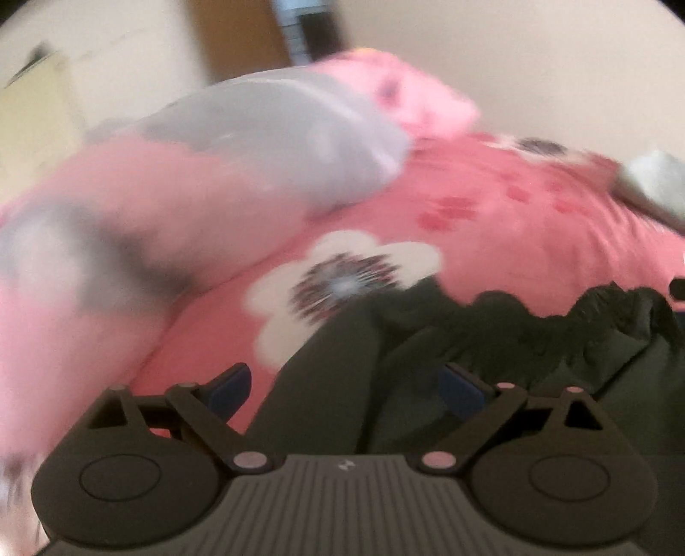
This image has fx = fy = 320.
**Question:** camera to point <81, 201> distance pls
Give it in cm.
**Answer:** approx. 26.4 centimetres

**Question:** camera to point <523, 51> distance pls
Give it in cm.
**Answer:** approx. 84.2 centimetres

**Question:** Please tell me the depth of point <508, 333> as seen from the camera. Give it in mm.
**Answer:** approx. 234 millimetres

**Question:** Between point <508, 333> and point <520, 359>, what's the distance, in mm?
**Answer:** approx. 26 millimetres

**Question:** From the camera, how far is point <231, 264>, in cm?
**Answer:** approx. 41.3 centimetres

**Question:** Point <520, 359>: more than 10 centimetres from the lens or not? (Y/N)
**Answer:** Y

